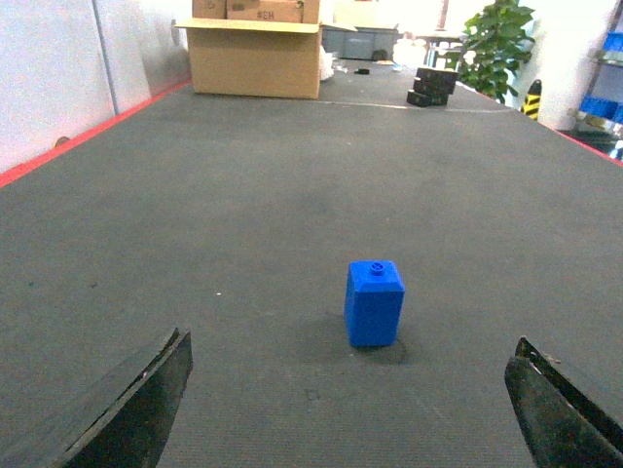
Query: Give the depth of pixel 470,373 relative to the camera. (Unit: metres) Round it.
Result: 0.35
Query: What's farther from the viewpoint: pixel 156,96 or pixel 135,183?
Result: pixel 156,96
Query: In this picture, how far from the camera is pixel 491,123, in metres? Round it.
Result: 1.22
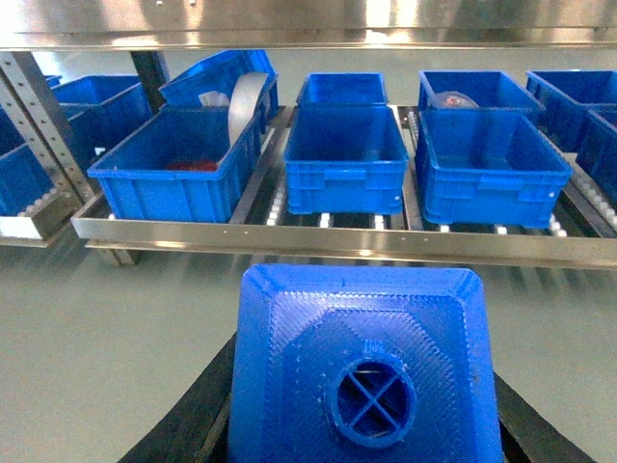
Query: Give the depth of pixel 290,415 relative to the camera. (Unit: metres) Round it.
Result: 0.06
Query: What's farther from the viewpoint: pixel 380,137 or pixel 388,274?
Result: pixel 380,137
Query: In this picture, how far from the camera is pixel 188,404, in metres? Round it.
Result: 0.07
